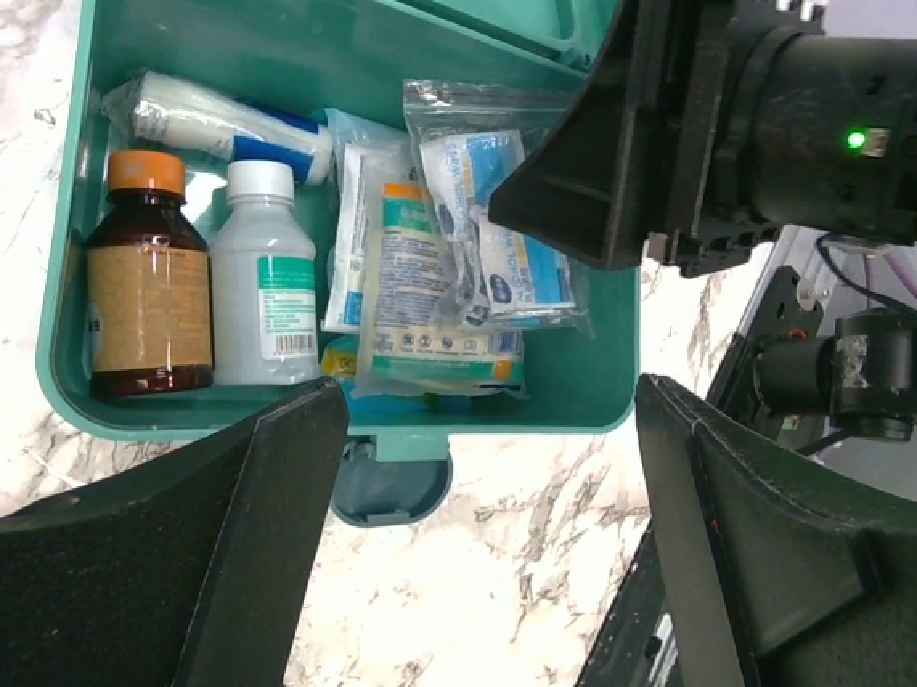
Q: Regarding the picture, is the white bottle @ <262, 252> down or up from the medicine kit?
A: Down
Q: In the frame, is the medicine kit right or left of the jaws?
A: Left
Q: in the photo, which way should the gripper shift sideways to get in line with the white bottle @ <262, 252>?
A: Left
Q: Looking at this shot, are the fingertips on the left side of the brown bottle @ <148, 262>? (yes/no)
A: No
